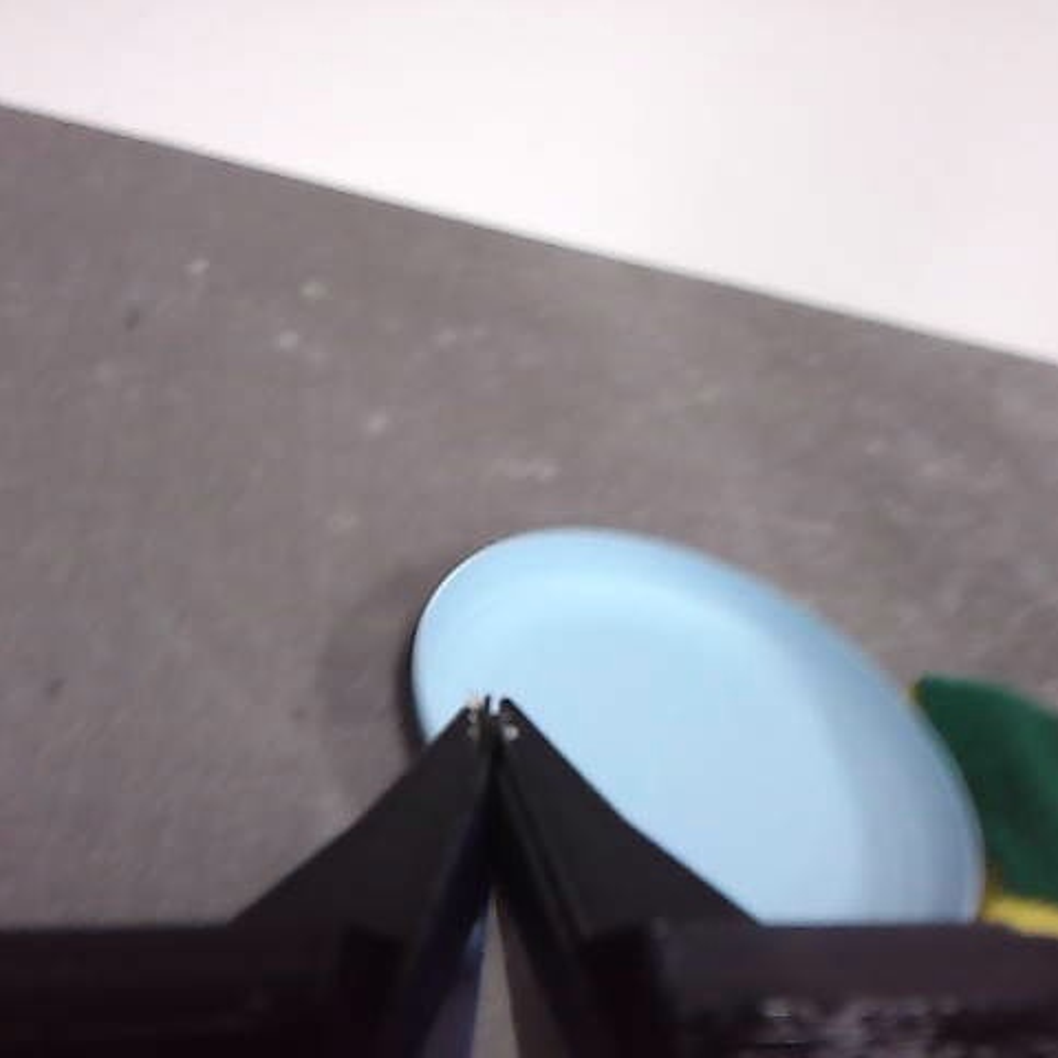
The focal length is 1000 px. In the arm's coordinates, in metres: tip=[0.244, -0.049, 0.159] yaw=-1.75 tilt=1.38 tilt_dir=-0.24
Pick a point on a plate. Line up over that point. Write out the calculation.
Plate: pixel (721, 715)
Going straight down, the gripper lands: below the picture
Gap right in the picture ≈ 0.137 m
Gap up in the picture ≈ 0.193 m
Picture right, in the arm's axes = (cos(yaw), sin(yaw)) = (cos(-1.75), sin(-1.75)) = (-0.178, -0.984)
Picture up, in the arm's axes = (-sin(yaw), cos(yaw)) = (0.984, -0.178)
Move = gap right × picture right + gap up × picture up = 0.137 × (-0.178, -0.984) + 0.193 × (0.984, -0.178) = (0.166, -0.169) m
Goal = tip + move = (0.244, -0.049) + (0.166, -0.169) = (0.410, -0.218) m
Length of the move = √(0.166² + (-0.169)²) = 0.237 m
Lined up before the move (within 0.02 m)? 0.237 ≥ 0.02, so no
